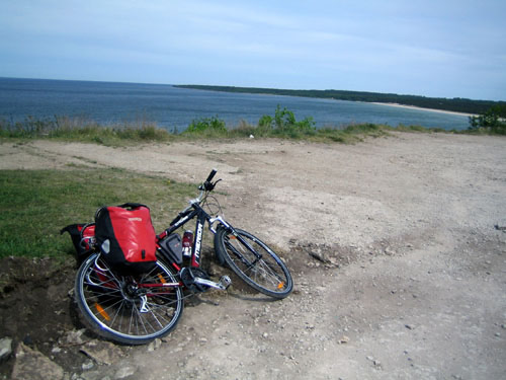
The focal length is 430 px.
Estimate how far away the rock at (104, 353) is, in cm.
328.3
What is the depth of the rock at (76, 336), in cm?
336.4
